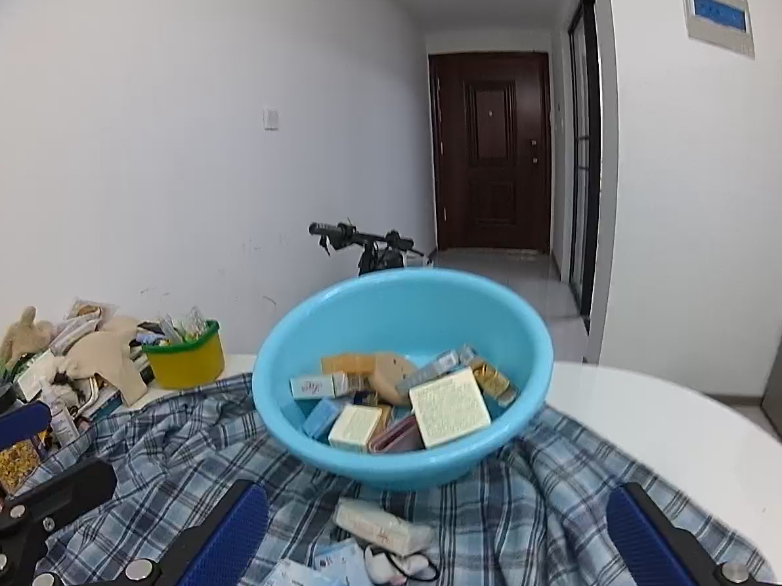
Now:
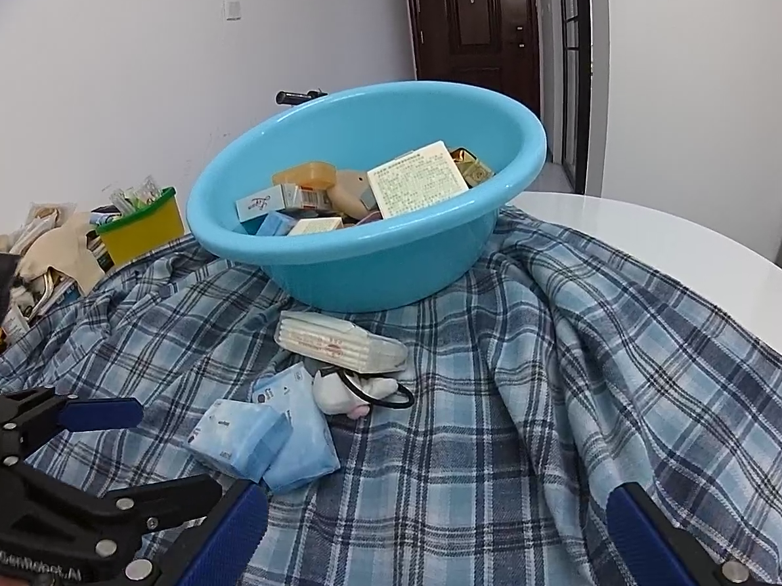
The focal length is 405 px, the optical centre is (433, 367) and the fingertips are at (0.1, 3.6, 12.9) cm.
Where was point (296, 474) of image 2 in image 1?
out of view
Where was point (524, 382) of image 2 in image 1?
[520, 566]
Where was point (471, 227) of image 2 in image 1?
[490, 450]
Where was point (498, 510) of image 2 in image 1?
out of view
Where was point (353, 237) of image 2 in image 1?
[404, 466]
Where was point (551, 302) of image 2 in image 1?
[545, 497]
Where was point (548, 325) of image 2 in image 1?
[542, 516]
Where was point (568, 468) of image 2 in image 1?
out of view
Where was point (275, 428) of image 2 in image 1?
out of view
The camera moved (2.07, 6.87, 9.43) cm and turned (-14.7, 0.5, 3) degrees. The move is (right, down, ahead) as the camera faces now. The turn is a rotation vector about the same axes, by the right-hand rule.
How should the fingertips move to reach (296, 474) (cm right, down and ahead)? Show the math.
Same point in image 1: out of view, so can't triangulate
Depth by eye ≈ 20.3 cm
Right of the camera ≈ -7.4 cm
Down from the camera ≈ 5.7 cm
Offset = (right, down, depth) − fingertips = (-7.4, 5.7, 20.3) − (0.1, 3.6, 12.9) = (-7.5, 2.1, 7.4) cm
Between the fingers? no
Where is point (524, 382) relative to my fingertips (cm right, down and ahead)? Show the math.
Same point in image 1: (520, 566)
Lens distortion: too large to triangulate
Depth by eye ≈ 23.3 cm
Right of the camera = (x − centre x) × depth / focal length = (524 − 433) × 23.3 / 405 = 5.2 cm
Down from the camera = (y − centre y) × depth / focal length = (382 − 367) × 23.3 / 405 = 0.9 cm
Offset = (right, down, depth) − fingertips = (5.2, 0.9, 23.3) − (0.1, 3.6, 12.9) = (5.1, -2.7, 10.4) cm
Between the fingers? no
